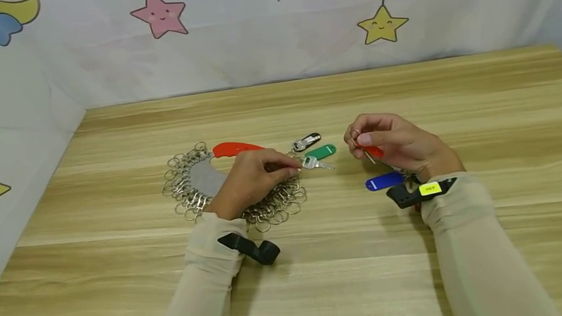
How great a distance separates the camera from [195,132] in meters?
0.630

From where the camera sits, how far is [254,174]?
460 millimetres

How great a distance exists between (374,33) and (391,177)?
0.315m

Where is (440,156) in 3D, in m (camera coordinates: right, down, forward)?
(0.209, -0.003, 0.440)

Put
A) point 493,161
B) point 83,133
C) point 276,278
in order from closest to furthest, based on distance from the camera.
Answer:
point 276,278 < point 493,161 < point 83,133

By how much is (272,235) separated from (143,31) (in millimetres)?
476

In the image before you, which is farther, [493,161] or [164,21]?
[164,21]

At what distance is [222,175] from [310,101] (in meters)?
0.233

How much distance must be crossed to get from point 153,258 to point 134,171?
0.188 metres

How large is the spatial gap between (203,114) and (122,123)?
7.40 inches

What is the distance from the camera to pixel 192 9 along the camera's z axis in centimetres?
54.4

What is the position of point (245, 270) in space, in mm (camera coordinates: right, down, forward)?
(-50, 171, 462)

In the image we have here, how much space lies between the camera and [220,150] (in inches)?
23.33

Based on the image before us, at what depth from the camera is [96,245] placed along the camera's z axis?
511mm

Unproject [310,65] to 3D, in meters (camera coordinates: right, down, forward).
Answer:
(0.062, -0.217, 0.668)

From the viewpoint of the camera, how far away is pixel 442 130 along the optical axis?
1.797 feet

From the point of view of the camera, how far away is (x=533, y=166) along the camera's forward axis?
0.487m

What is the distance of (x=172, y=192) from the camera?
55.1 centimetres

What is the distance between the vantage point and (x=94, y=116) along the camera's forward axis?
70.2 cm

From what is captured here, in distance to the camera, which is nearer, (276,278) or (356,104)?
(276,278)

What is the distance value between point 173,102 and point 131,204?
0.891ft

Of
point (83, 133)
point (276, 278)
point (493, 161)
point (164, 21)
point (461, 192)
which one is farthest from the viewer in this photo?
point (83, 133)

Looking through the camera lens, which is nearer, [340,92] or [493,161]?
[493,161]
